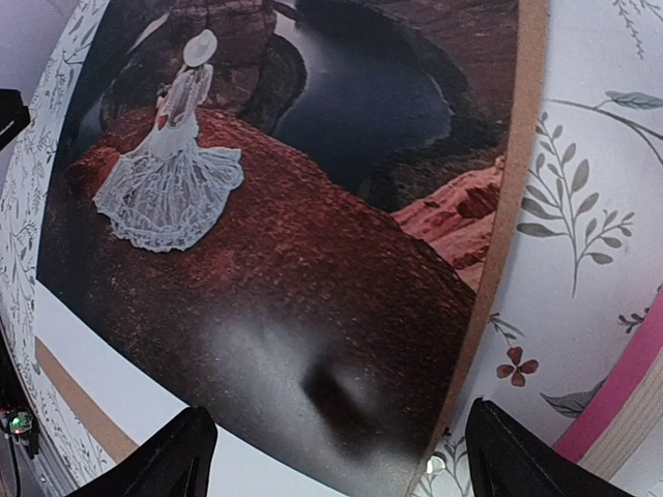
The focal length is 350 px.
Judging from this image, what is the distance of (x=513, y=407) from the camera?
9.3cm

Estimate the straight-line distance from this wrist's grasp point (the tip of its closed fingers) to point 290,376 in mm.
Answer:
33

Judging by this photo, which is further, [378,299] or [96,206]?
[96,206]

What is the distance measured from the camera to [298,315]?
0.121 metres

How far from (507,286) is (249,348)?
0.094 metres

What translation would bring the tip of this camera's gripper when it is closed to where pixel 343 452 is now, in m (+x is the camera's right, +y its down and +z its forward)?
(0.002, 0.021, 0.017)

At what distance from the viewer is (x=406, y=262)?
0.107 metres

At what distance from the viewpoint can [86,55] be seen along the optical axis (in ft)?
0.711

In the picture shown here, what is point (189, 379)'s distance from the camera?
0.464 ft

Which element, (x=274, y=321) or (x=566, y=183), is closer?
(x=566, y=183)

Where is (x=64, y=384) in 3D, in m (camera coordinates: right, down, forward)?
(-0.205, 0.105, 0.201)

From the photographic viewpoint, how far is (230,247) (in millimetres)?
134

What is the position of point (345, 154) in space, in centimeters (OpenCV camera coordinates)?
(0.4, -3.1, 11.7)

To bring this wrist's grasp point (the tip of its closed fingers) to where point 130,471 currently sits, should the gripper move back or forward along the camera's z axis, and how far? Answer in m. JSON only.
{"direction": "back", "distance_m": 0.036}

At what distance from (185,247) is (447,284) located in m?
0.108

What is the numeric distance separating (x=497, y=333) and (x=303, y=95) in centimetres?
10.7

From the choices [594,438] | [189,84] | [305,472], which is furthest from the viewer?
[189,84]

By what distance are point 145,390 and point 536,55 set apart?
22.4 centimetres

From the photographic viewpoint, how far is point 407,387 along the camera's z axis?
104 millimetres

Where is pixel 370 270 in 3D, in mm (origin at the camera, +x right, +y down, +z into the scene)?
(12, 8, 111)

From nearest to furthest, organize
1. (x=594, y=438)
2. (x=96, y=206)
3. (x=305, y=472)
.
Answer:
1. (x=594, y=438)
2. (x=305, y=472)
3. (x=96, y=206)

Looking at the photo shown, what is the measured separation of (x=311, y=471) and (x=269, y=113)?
0.457 feet

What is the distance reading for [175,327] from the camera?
146 mm

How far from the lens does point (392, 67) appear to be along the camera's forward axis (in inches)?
4.39

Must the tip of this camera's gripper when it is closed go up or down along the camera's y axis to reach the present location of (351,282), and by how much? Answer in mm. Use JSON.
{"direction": "up", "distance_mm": 41}
